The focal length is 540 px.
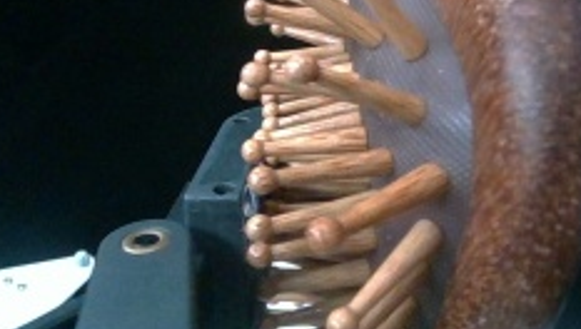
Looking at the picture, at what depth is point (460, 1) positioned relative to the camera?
63 mm

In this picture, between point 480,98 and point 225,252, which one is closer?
point 480,98

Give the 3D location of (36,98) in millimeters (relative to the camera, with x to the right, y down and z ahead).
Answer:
(-478, -127, 1049)

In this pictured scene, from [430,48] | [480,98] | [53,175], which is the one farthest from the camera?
[53,175]

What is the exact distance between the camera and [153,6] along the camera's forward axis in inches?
43.79

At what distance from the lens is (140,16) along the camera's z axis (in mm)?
1106

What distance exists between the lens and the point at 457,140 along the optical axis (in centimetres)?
7.2

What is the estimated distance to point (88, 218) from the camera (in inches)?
45.40

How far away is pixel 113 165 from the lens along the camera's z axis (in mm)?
1154

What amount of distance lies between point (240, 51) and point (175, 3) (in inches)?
7.07

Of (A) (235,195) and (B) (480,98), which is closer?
(B) (480,98)

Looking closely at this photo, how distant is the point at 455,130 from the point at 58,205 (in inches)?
45.43

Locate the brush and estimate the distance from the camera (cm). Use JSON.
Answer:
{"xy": [512, 133], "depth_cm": 5.4}

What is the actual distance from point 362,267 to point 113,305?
39 millimetres

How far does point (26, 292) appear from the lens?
229mm

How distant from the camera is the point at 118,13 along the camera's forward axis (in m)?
1.083

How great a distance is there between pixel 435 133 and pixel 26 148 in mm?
1118

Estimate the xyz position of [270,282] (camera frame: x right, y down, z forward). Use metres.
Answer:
(-0.003, 0.018, 0.087)
